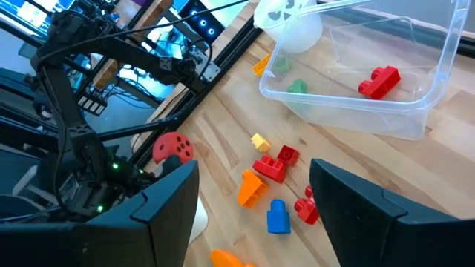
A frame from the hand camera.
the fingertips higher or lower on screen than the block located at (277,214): higher
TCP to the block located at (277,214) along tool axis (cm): 25.8
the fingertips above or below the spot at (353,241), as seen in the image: above
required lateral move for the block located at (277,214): right
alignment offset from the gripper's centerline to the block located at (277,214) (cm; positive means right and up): (6.4, -23.4)
